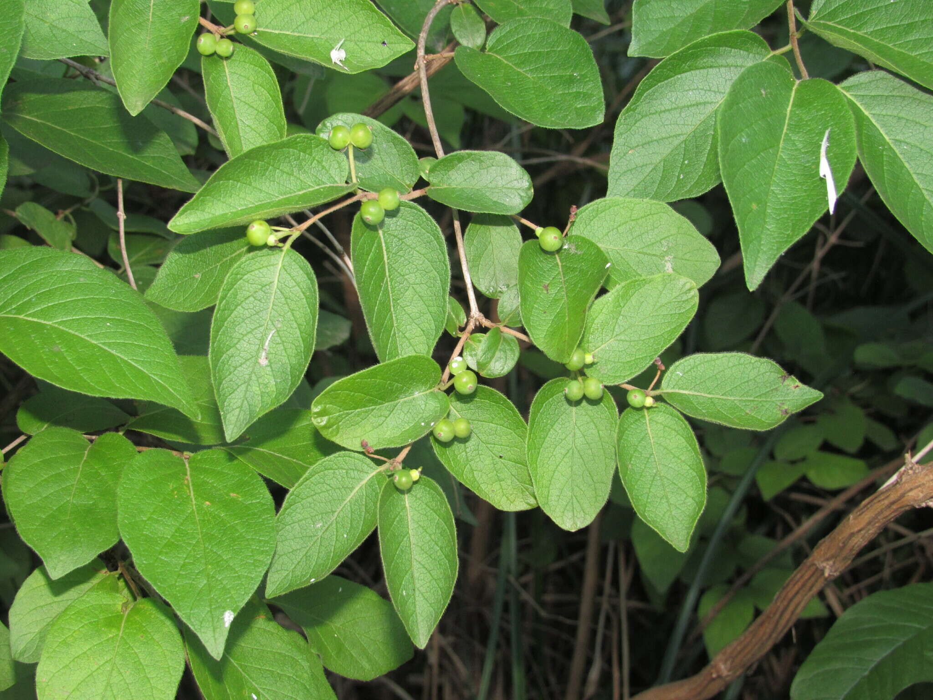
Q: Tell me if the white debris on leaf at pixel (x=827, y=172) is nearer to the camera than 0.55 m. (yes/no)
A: Yes.
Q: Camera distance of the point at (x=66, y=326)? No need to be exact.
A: About 0.26 m.
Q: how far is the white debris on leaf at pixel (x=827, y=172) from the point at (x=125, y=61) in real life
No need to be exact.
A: About 0.16 m.
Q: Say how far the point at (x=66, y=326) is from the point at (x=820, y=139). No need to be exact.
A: About 0.18 m.
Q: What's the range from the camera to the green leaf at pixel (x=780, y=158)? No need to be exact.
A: About 0.24 m.
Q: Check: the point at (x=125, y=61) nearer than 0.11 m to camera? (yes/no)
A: No.
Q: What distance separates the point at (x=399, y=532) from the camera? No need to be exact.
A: About 0.27 m.
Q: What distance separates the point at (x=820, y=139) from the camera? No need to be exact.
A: About 0.25 m.
